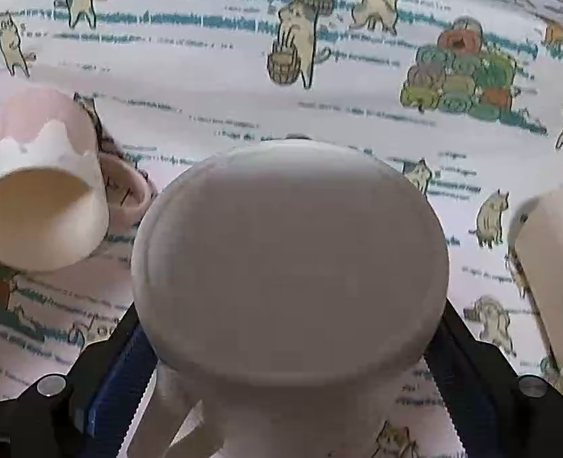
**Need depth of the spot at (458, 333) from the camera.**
0.092 m

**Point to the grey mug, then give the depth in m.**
(292, 262), 0.098 m

